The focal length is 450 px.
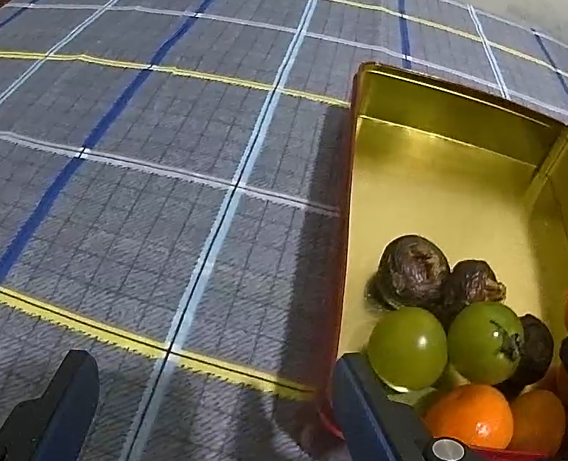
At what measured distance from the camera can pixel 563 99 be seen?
41.7 centimetres

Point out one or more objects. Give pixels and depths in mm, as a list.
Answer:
- tablecloth (64, 197): 243 mm

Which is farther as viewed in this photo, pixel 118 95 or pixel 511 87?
pixel 511 87

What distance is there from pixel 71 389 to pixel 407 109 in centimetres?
28.4

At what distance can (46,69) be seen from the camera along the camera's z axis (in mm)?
325

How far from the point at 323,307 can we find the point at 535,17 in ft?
3.05

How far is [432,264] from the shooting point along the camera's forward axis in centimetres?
21.3

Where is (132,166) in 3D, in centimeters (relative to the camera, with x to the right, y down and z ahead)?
(-9.2, -4.0, 26.5)

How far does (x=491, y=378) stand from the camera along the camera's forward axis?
0.17 meters

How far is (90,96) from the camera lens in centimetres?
30.6

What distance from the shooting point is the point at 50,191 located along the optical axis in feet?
0.80

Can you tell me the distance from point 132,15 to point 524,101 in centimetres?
39.6

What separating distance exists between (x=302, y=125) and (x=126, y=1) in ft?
0.89

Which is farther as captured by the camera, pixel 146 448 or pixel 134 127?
pixel 134 127

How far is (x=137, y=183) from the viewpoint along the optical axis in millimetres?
257

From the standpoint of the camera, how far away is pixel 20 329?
0.19 meters

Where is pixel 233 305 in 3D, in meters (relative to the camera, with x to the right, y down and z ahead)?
(-0.024, 0.037, 0.216)

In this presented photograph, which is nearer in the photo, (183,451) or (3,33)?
(183,451)
